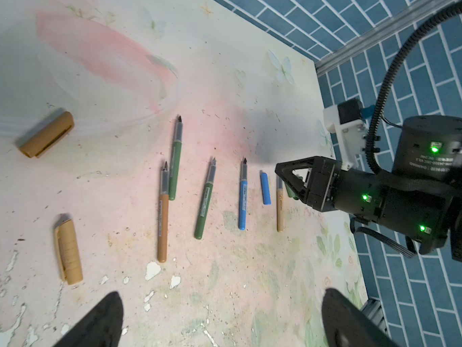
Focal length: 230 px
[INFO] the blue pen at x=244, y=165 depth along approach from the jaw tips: 308 millimeters.
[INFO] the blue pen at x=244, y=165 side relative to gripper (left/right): Right.
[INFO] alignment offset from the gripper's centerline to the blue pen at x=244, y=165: Right by 40 millimeters; down by 103 millimeters.
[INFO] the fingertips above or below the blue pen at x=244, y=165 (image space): Below.
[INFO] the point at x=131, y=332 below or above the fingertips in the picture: Below.
